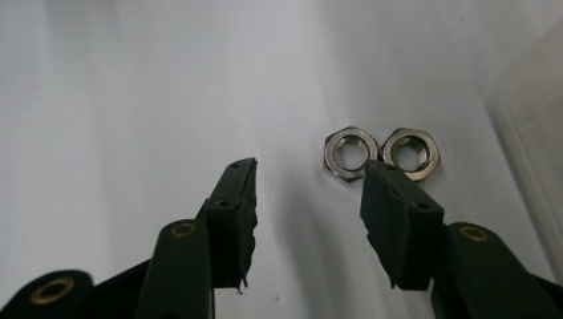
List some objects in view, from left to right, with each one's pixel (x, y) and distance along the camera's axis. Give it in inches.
1. metal hex nut: [352, 134], 4.9 in
2. metal hex nut: [422, 142], 4.6 in
3. clear plastic container: [527, 100], 4.9 in

